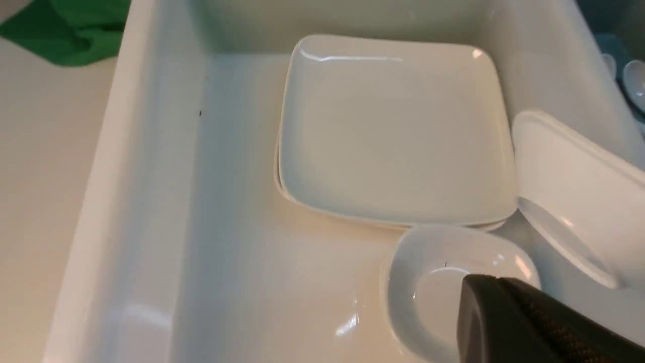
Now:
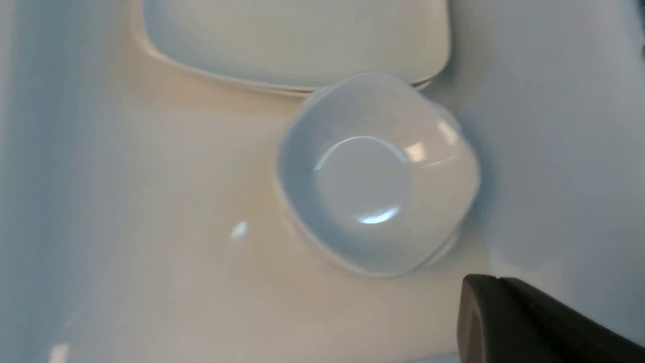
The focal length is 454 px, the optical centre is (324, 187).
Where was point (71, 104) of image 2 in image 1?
[238, 226]
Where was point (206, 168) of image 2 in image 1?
[328, 279]
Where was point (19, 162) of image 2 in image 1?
[201, 266]
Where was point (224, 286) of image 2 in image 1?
out of view
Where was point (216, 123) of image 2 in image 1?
[337, 244]
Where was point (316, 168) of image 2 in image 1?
[414, 287]
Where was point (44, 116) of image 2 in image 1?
[219, 234]
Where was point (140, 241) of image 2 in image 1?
[277, 333]
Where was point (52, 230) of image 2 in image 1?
[218, 319]
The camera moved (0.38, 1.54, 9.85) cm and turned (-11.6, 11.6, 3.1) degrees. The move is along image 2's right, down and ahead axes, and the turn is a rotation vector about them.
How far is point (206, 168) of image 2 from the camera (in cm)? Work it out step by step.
Match in image 1: (328, 279)
Lens distortion: small
With the camera's turn undone = (328, 279) rotated by (11.6, -11.6, -3.1) degrees = (238, 189)
Disparity in x = 238 - 206 = 32 px
Pixels from centre = 238 - 324 = -86 px
Depth = (focal length * move right - pixels from centre * move ahead) / disparity = (454 * 0.38 - (-86) * 9.85) / 32 = (172.52 - (-847.1)) / 32 = 1019.62 / 32 = 31.9 cm
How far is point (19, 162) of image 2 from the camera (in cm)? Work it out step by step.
Match in image 1: (201, 266)
Lens distortion: small
With the camera's turn undone = (201, 266) rotated by (11.6, -11.6, -3.1) degrees = (100, 185)
Disparity in x = 100 - 19 = 81 px
Pixels from centre = 100 - 324 = -224 px
Depth = (focal length * move right - pixels from centre * move ahead) / disparity = (454 * 0.38 - (-224) * 9.85) / 81 = (172.52 - (-2206.4)) / 81 = 2378.92 / 81 = 29.4 cm
